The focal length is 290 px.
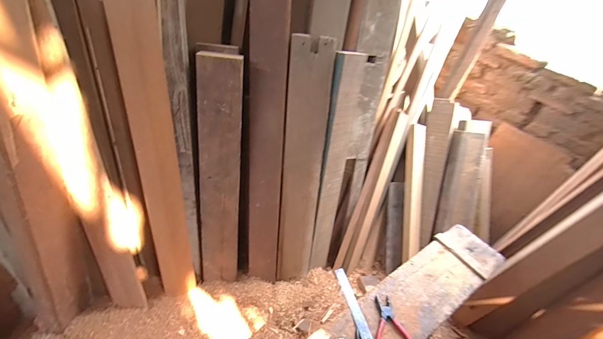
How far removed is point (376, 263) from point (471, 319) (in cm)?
45.4

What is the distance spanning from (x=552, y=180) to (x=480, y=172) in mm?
338

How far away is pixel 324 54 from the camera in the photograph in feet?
2.889

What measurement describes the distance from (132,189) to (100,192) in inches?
4.38

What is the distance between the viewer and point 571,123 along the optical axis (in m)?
1.248

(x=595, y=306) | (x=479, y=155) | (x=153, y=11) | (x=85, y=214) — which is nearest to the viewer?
(x=153, y=11)

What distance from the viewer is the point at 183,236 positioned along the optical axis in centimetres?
96.3

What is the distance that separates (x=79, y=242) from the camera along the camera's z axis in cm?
83.8

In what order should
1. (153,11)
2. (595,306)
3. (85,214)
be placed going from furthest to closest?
(595,306) → (85,214) → (153,11)

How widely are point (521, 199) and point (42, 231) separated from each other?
74.78 inches

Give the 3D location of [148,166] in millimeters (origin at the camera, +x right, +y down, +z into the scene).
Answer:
(-432, -8, 819)

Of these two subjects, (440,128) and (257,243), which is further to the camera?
(440,128)

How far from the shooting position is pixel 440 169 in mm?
1353

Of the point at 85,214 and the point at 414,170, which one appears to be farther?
the point at 414,170

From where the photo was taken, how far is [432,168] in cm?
137.1

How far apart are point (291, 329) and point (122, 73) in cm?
98.7

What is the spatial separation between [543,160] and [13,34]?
1.898 m

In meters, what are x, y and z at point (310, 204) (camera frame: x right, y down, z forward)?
(0.034, 0.128, 1.066)

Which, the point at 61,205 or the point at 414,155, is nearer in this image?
the point at 61,205

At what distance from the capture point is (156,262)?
99.0 cm

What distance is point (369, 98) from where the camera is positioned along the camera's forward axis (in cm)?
107.2

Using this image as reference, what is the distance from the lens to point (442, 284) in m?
0.902

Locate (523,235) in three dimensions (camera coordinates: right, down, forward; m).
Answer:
(0.878, 0.262, 1.149)
